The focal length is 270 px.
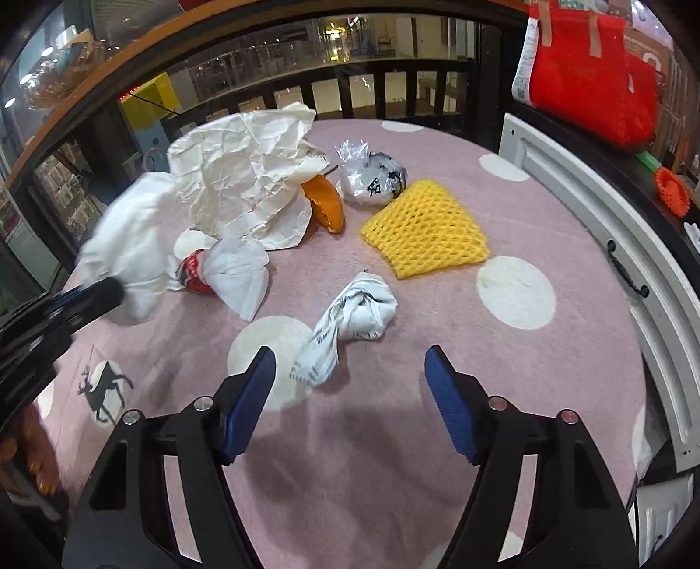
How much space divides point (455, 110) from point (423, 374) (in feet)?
4.127

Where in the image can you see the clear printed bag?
(372,175)

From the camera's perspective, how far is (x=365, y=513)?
0.106 metres

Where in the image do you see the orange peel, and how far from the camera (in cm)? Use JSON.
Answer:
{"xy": [326, 201], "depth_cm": 21.4}

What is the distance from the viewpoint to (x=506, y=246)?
0.677 feet

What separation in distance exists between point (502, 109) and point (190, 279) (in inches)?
44.98

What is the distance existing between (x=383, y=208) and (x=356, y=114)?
935 mm

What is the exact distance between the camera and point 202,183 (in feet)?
0.596

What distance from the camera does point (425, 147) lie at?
12.98 inches

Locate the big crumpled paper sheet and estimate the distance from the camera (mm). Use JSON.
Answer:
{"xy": [240, 170], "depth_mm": 186}

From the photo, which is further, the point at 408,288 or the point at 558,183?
the point at 558,183

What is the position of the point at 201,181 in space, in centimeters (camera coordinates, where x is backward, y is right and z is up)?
(-18.0, -12.0, 8.2)

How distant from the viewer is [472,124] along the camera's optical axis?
37.74 inches

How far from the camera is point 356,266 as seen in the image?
212 millimetres

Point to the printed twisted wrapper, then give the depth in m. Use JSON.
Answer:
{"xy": [350, 318], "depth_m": 0.153}

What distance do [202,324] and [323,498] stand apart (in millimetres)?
159

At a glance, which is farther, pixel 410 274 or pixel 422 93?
pixel 422 93

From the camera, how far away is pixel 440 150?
0.321m

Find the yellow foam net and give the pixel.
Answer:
(424, 231)

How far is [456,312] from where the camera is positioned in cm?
17.6

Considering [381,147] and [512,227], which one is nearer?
[512,227]

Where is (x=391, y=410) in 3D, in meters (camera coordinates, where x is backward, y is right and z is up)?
(-0.143, 0.024, -0.073)
